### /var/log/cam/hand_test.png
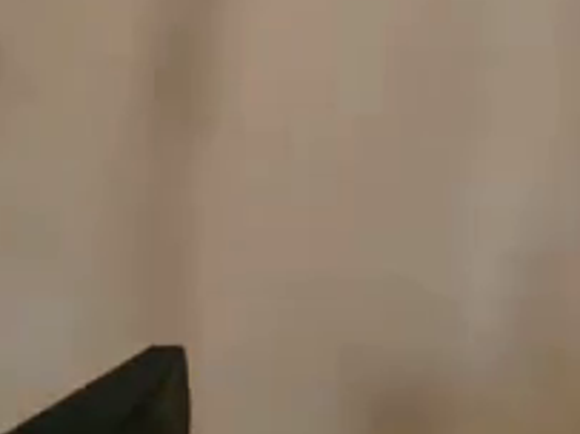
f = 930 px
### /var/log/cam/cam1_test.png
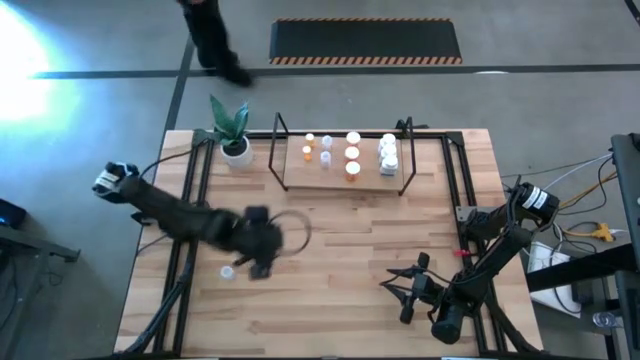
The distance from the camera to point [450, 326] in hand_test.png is 0.30 metres.
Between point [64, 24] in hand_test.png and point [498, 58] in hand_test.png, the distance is 0.16 metres.
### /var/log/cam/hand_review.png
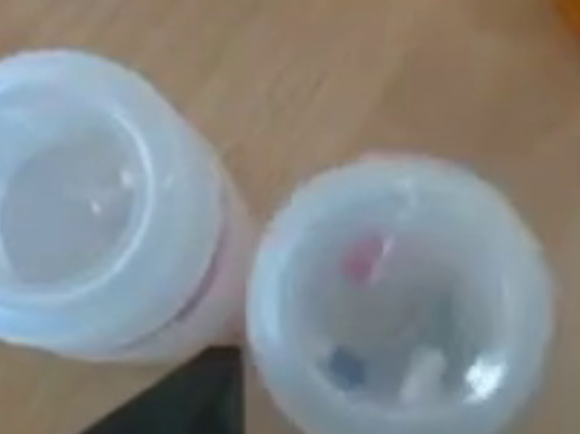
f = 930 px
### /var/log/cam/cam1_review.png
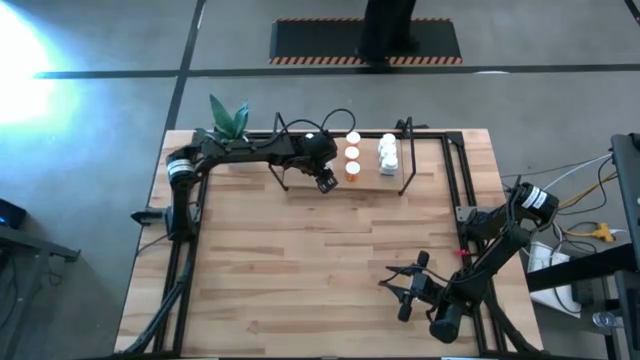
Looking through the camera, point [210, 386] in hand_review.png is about 0.09 metres away.
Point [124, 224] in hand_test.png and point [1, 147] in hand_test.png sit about 0.06 metres from each other.
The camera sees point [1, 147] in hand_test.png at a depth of 0.34 metres.
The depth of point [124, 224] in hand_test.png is 0.33 metres.
